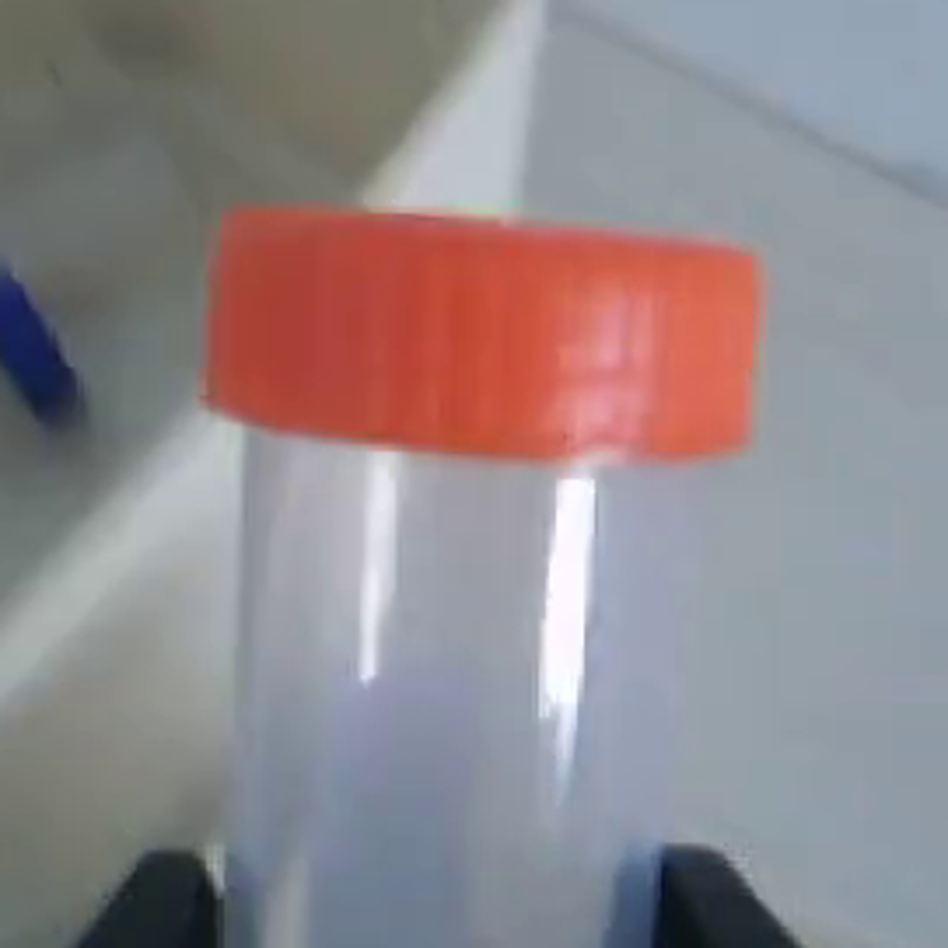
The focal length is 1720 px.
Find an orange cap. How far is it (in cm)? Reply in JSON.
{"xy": [470, 337], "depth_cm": 8.3}
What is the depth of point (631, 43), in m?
0.501
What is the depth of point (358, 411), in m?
0.085
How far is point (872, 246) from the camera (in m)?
0.468
